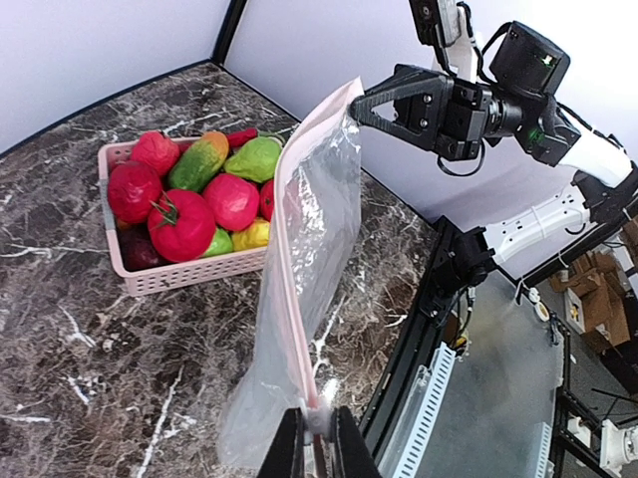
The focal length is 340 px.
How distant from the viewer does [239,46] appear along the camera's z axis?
78.3 cm

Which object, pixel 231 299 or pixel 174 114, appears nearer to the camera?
pixel 231 299

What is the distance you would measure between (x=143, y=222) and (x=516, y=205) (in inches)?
29.31

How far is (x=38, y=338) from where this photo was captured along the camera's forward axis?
314 millimetres

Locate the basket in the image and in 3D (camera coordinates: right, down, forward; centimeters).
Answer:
[189, 274], at (-15.1, 4.3, 41.0)

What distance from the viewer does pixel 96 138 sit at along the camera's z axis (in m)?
0.500

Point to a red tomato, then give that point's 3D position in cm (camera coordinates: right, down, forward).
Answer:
(181, 224), at (-13.6, -1.7, 34.4)

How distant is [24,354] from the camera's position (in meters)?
0.294

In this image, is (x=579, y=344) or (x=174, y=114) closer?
(x=174, y=114)

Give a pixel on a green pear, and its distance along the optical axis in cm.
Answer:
(254,159), 46.5 cm

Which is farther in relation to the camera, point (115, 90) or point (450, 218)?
point (450, 218)

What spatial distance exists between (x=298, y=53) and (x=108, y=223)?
0.602m

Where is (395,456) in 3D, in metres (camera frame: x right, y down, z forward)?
(0.124, 0.317, 0.422)

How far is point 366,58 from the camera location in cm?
66.6

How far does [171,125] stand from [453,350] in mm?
679

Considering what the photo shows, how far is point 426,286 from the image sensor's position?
0.633 meters

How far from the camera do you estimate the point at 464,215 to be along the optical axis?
77.0 cm

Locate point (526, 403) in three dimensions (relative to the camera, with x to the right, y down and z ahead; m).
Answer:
(0.475, 0.358, 0.587)

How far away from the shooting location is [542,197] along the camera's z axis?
0.639 meters

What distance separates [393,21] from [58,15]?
62.0 cm
